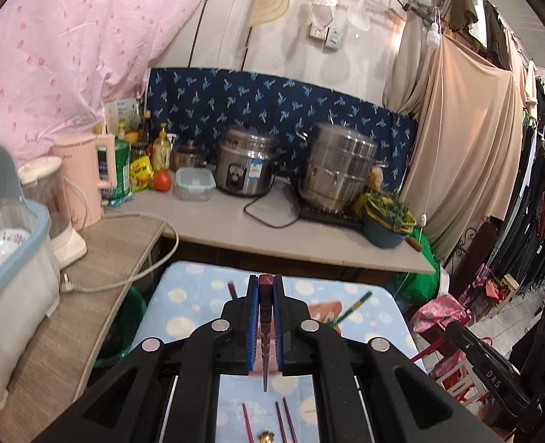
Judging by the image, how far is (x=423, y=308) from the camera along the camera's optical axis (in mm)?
891

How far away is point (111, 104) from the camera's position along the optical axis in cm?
69.6

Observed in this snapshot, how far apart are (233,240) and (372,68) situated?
1.198 m

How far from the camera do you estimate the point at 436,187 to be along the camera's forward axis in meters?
1.058

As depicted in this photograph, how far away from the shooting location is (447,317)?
863mm

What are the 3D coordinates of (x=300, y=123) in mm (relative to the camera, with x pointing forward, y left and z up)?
(1041, -140, 482)

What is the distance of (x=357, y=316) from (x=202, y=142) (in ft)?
3.464

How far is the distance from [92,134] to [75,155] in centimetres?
8.3

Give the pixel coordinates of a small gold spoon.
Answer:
[264,438]

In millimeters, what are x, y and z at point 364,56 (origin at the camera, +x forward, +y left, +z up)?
(950, -522, 925)

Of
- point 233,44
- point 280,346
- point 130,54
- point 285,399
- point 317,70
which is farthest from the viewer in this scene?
point 317,70

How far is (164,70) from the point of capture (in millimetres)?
854

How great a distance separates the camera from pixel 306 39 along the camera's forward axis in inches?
35.64

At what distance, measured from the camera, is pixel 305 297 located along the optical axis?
1.894 feet

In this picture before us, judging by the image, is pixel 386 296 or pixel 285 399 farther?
pixel 386 296

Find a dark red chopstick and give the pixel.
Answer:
(264, 336)

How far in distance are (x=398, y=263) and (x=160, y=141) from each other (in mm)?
1109

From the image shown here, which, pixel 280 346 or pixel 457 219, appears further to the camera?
pixel 457 219

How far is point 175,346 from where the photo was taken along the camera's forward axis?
0.222ft
